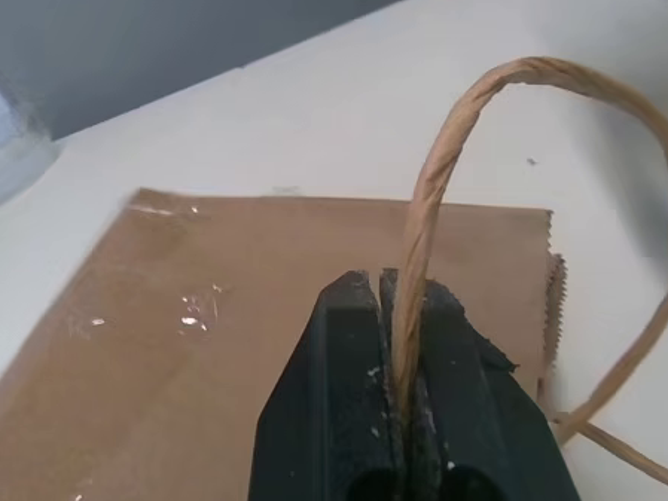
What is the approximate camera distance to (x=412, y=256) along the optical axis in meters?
0.074

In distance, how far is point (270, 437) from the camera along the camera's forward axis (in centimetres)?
6.3

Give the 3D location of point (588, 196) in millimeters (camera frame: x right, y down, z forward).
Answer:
(107, -23, 247)

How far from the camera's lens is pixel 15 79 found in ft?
2.646

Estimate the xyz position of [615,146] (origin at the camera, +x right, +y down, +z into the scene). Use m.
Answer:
(0.128, -0.047, 0.265)

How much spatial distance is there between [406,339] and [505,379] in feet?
0.039

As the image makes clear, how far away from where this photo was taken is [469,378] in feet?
0.214

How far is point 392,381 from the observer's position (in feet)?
0.215

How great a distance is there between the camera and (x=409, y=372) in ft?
0.218

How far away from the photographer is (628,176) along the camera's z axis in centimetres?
24.7

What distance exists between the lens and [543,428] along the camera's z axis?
0.205 feet

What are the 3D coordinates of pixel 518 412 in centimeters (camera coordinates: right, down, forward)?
(2.0, 1.7, 6.3)

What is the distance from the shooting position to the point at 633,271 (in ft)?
0.674
